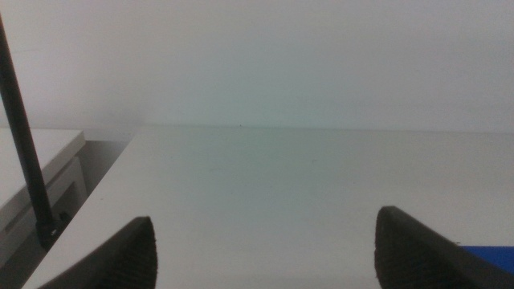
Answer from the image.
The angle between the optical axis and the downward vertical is 65 deg.
